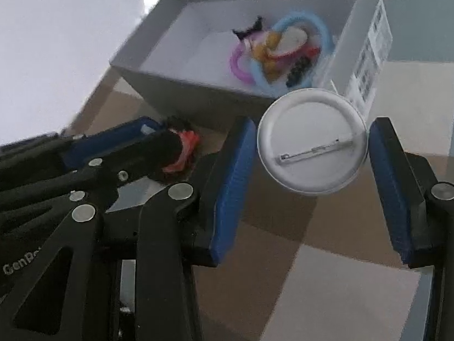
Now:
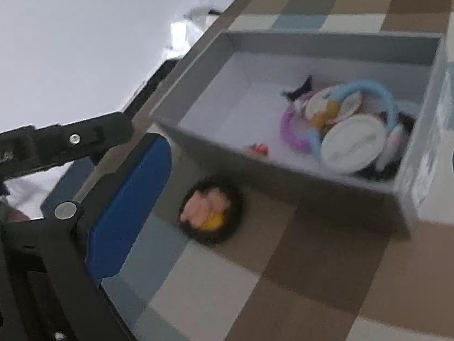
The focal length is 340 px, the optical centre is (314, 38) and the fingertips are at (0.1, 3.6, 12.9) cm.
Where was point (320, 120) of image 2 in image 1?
[262, 51]
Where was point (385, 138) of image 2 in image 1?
[318, 65]
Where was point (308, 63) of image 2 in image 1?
[254, 4]
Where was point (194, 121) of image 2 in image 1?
[152, 65]
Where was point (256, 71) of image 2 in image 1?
[210, 19]
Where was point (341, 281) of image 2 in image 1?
[284, 208]
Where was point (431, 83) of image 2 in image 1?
[355, 5]
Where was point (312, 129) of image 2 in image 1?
[255, 61]
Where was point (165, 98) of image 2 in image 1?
[124, 46]
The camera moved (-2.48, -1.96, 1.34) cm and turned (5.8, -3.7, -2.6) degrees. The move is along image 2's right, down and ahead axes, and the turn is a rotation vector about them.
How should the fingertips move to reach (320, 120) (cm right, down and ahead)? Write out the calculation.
Same point in image 1: (262, 51)
Lens distortion: small
Corrected for the turn = (262, 51) rotated by (-5.8, 3.7, 2.6) degrees = (283, 84)
Shift in x = 283 - 320 = -37 px
Pixels from centre = 283 - 314 = -31 px
Depth = (focal length * move right - pixels from centre * move ahead) / shift = (340 * (-2.48) - (-31) * 1.34) / (-37) = (-843.2 - (-41.54)) / (-37) = -801.66 / (-37) = 21.7 cm
Right of the camera = (x - centre x) * depth / focal length = (320 - 314) * 21.7 / 340 = 0.4 cm
Down from the camera = (y - centre y) * depth / focal length = (120 - 38) * 21.7 / 340 = 5.2 cm
From the fingertips = (right, down, depth) - fingertips = (0.4, 5.2, 21.7) - (0.1, 3.6, 12.9) = (0.3, 1.6, 8.8) cm
Would the fingertips close on that exact spot? no
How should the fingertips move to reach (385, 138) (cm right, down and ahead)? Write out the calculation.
Same point in image 1: (318, 65)
Lens distortion: small
Corrected for the turn = (318, 65) rotated by (-5.8, 3.7, 2.6) degrees = (338, 101)
Shift in x = 338 - 385 = -47 px
Pixels from centre = 338 - 314 = 24 px
Depth = (focal length * move right - pixels from centre * move ahead) / shift = (340 * (-2.48) - 24 * 1.34) / (-47) = (-843.2 - 32.16) / (-47) = -875.36 / (-47) = 18.6 cm
Right of the camera ≈ 4.1 cm
Down from the camera ≈ 5.7 cm
From the fingertips = (right, down, depth) - fingertips = (4.1, 5.7, 18.6) - (0.1, 3.6, 12.9) = (4.0, 2.1, 5.7) cm
Would the fingertips close on that exact spot? no
